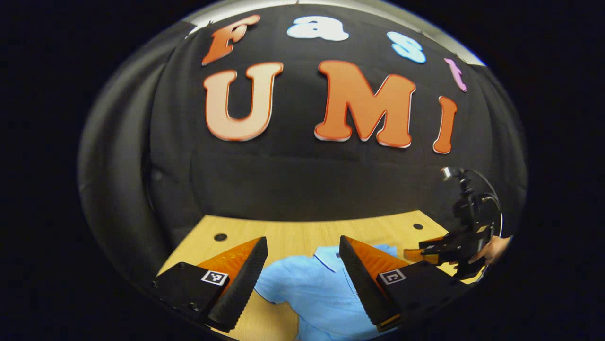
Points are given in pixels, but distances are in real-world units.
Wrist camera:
distance between pixel (422, 144) and pixel (315, 181): 45.8 cm
depth at pixel (315, 181): 54.1 cm
pixel (245, 228) compared to pixel (297, 80), nearer: pixel (297, 80)
nearest to cam (pixel (246, 204)|pixel (344, 118)): pixel (344, 118)
pixel (197, 79)–pixel (245, 228) distance: 75.0 cm
